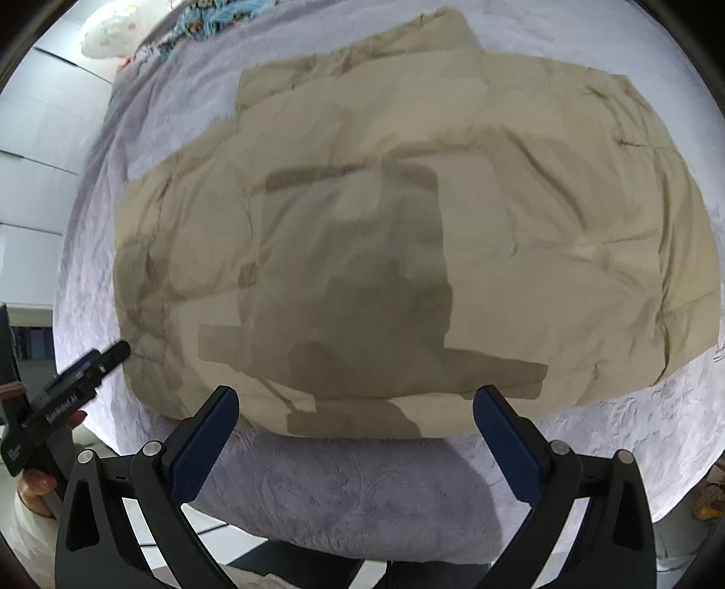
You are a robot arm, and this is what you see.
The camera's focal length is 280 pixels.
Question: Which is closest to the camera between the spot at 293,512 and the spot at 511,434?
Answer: spot at 511,434

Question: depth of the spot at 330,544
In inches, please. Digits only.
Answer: 5.9

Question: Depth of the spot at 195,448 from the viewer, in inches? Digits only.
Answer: 2.7

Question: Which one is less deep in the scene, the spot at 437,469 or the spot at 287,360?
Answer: spot at 437,469

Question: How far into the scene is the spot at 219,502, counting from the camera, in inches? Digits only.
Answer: 7.6

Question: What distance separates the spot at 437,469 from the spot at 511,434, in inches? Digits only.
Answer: 3.4

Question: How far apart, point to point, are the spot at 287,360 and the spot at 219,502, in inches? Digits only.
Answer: 6.8

